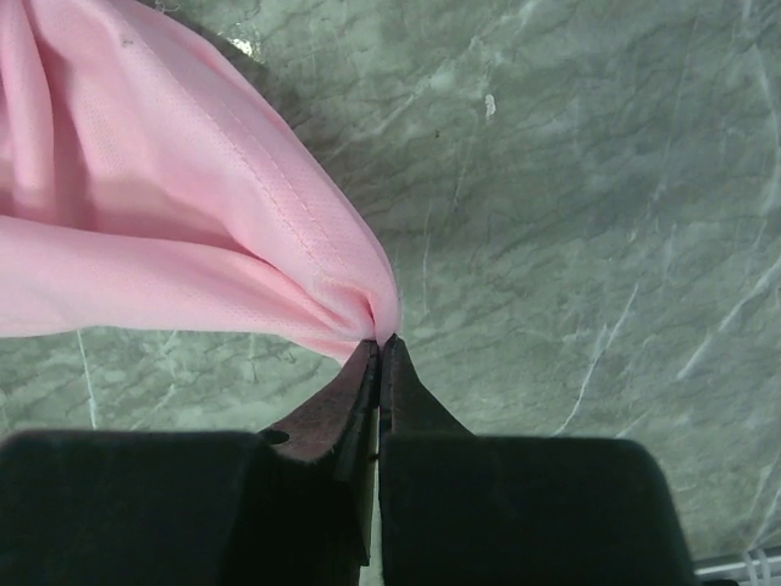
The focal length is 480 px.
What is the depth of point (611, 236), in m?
0.195
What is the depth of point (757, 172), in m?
0.186
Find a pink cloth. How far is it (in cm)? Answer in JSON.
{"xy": [166, 204], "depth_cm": 18.0}
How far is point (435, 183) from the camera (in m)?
0.185
